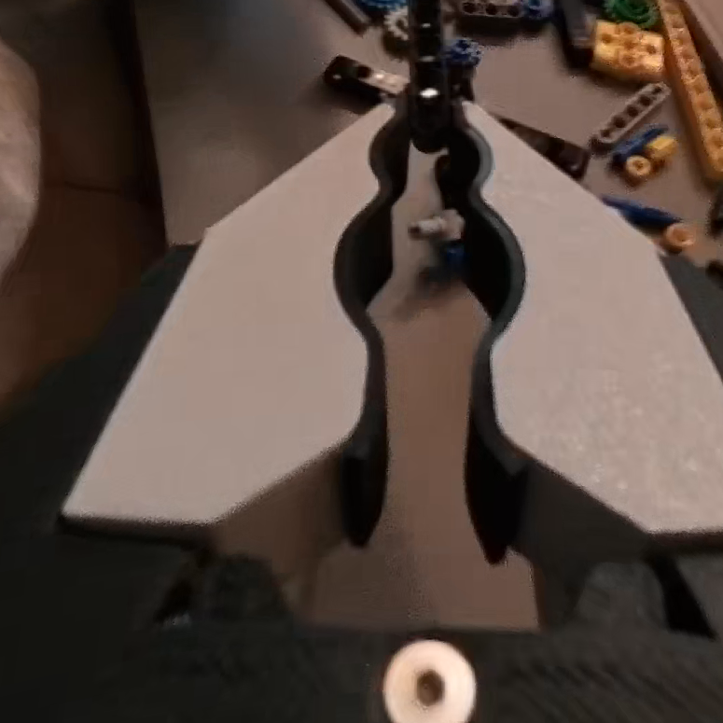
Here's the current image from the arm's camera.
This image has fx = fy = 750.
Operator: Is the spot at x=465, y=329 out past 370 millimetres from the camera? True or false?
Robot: false
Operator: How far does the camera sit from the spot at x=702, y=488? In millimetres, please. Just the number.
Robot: 69
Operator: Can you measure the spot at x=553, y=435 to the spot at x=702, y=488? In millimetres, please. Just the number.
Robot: 14
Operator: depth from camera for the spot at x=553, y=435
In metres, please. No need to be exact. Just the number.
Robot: 0.07
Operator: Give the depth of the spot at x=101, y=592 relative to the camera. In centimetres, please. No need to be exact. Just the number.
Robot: 7
